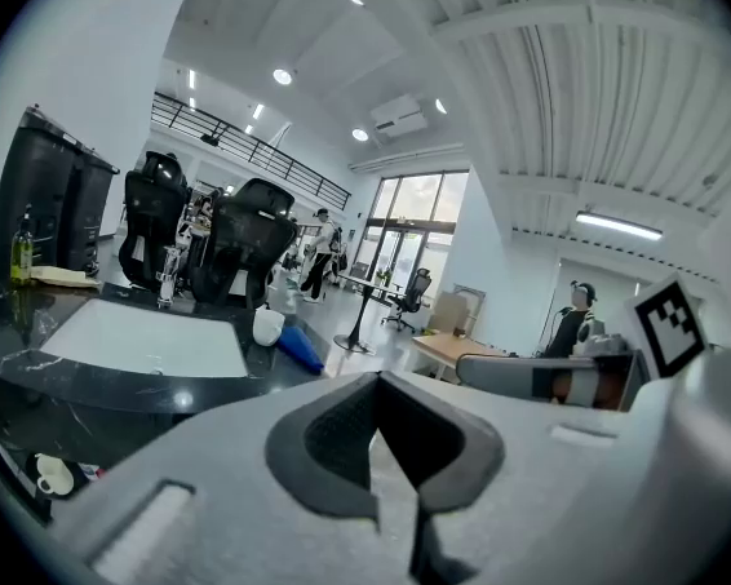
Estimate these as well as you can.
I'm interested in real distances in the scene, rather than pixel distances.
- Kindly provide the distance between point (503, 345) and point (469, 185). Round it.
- That's roughly 3.8 m.
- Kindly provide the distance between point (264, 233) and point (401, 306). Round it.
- That's roughly 2.9 m.
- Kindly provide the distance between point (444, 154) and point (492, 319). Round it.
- That's roughly 4.5 m.
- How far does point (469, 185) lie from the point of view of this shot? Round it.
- 4.1 m.
